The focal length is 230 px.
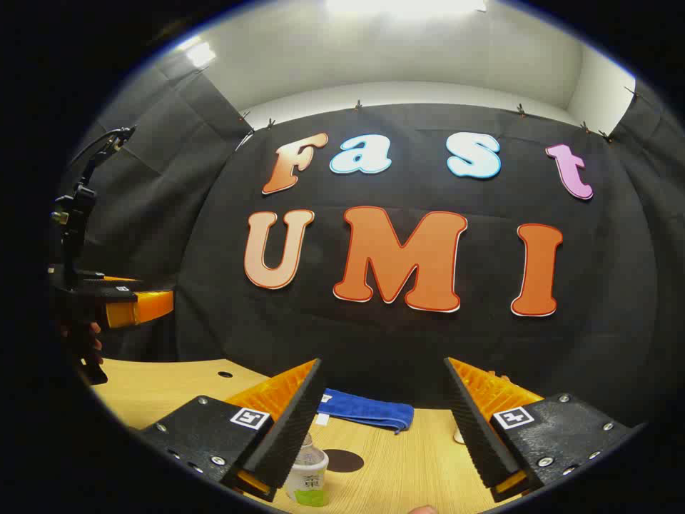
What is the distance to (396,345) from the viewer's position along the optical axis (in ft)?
1.747

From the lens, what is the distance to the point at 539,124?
0.529 meters

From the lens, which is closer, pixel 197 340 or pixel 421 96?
pixel 197 340

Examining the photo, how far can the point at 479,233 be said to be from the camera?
1.693 feet

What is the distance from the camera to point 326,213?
0.709 meters

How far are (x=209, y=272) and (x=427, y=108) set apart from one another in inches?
47.44

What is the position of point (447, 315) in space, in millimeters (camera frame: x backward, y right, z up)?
(-498, 254, -165)

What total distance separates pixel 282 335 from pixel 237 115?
153.2 cm

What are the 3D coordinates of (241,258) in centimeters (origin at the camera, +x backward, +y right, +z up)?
(-79.5, -38.0, -0.2)

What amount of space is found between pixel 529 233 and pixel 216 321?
1105mm

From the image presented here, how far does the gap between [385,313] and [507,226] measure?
42.6cm

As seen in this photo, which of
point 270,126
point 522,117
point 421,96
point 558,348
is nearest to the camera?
point 558,348

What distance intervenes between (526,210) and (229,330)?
3.548ft

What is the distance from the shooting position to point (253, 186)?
910 millimetres

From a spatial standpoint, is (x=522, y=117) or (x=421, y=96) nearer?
(x=522, y=117)

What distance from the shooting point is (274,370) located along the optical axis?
0.643 meters

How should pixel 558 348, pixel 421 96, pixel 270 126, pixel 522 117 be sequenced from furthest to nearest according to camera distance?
pixel 270 126 > pixel 421 96 > pixel 522 117 > pixel 558 348

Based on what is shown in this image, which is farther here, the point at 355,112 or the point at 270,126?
the point at 270,126

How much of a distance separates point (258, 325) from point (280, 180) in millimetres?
618

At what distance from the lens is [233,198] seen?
3.053 ft

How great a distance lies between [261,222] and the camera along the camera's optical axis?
2.667 feet

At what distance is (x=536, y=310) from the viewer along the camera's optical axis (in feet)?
1.314

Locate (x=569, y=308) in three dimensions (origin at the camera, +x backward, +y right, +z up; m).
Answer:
(-0.358, 0.586, -0.155)
